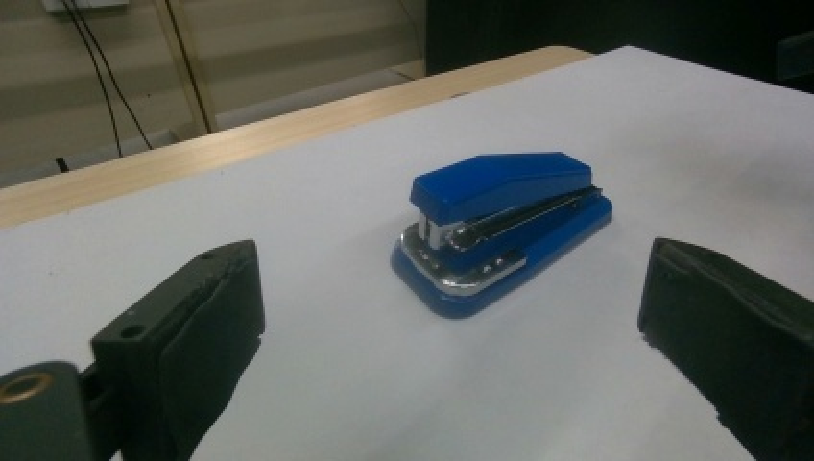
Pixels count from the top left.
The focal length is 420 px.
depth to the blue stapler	19.9 cm
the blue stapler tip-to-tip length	11.4 cm
